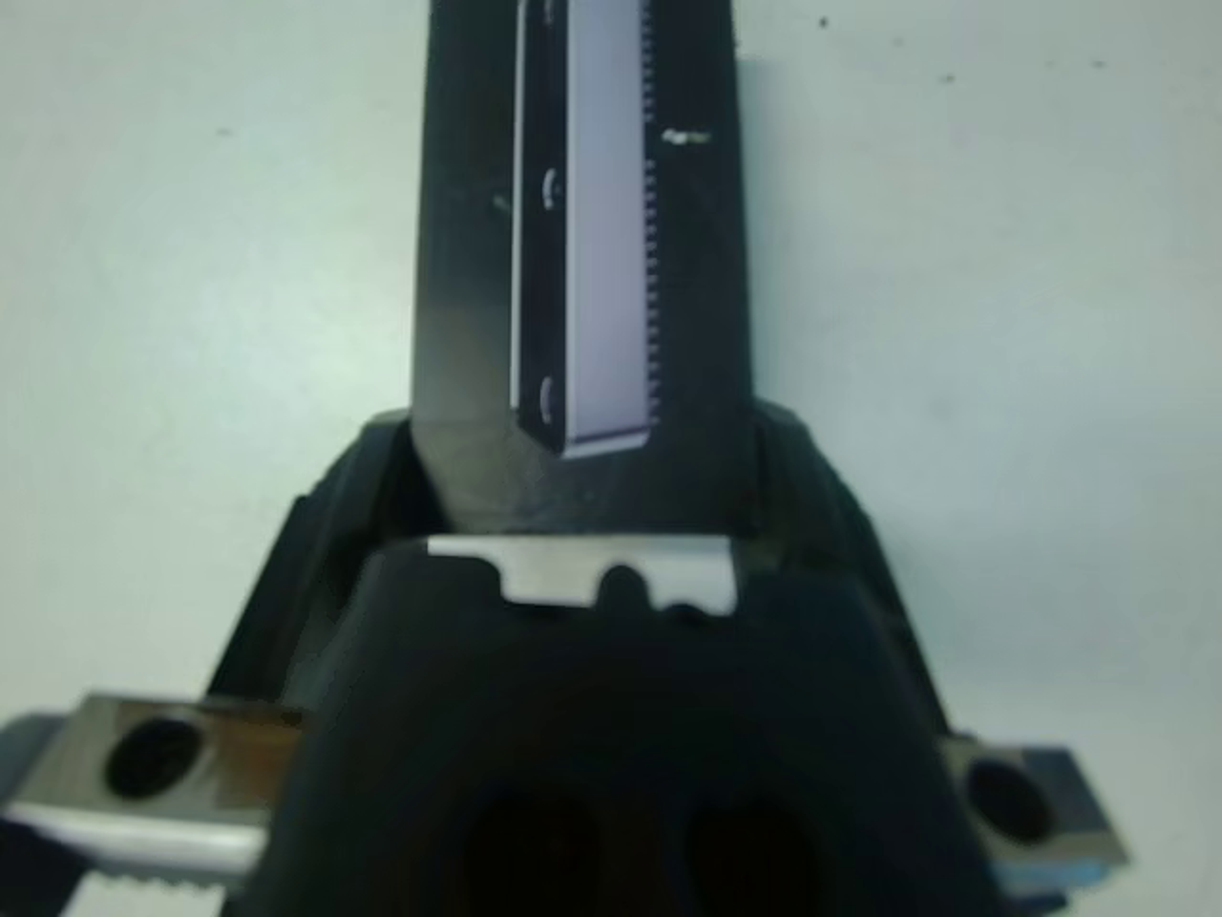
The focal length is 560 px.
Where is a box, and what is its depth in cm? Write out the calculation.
Position in the image: (583, 363)
Opposite edges: (419, 266), (745, 266)
Span in pixels = 745 - 419 = 326 px
True span ≈ 5.8 cm
Depth = focal length · true span / span in pixels = 560 · 5.8 / 326 = 10.0 cm
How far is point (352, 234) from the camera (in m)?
0.140
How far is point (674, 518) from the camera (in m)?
0.092
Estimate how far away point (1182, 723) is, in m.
0.124
